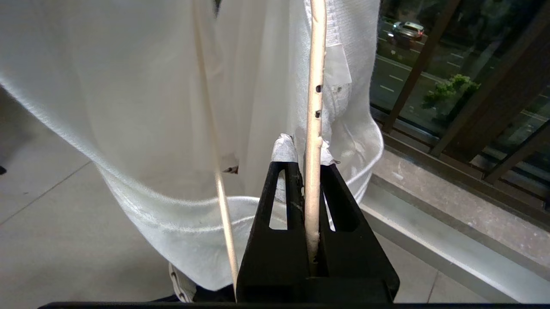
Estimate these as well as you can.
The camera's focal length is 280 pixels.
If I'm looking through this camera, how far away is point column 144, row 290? 78.3 cm
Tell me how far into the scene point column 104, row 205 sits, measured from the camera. 93.3 cm
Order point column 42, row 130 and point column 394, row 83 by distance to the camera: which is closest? point column 394, row 83
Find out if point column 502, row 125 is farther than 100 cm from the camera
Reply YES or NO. NO
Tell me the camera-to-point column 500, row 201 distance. 64.4 cm
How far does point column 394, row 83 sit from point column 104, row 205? 96.7 cm
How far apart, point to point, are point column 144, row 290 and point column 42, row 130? 80.8 cm
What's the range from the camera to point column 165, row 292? 78.2 cm
